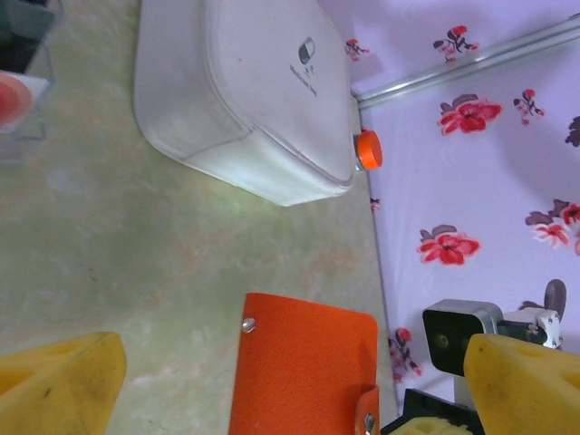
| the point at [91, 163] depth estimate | 25.1 cm. |
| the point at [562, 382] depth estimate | 6.5 cm. |
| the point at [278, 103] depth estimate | 30.8 cm. |
